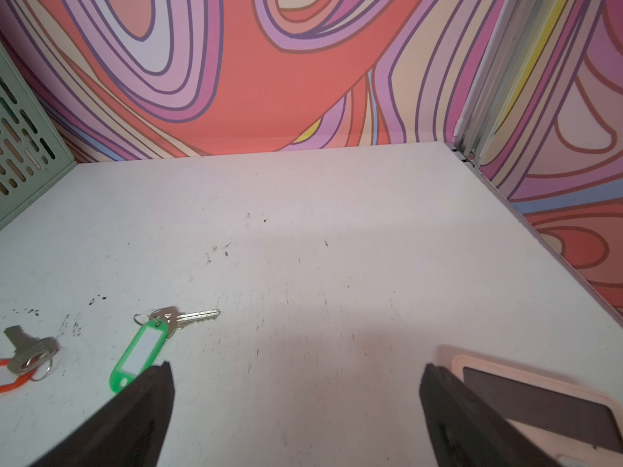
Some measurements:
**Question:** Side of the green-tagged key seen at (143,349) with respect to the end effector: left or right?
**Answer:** Left, that's it.

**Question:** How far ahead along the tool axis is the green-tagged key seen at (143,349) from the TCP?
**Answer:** Approximately 7.1cm.

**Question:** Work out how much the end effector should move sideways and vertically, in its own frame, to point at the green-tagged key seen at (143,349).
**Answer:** Move 11.5cm left and 6.7cm down.

